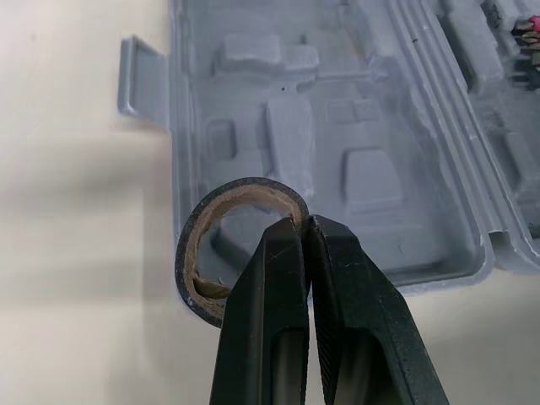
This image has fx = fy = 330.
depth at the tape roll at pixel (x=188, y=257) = 3.4 inches
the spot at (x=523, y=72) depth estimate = 7.1 inches
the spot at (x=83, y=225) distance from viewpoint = 5.5 inches
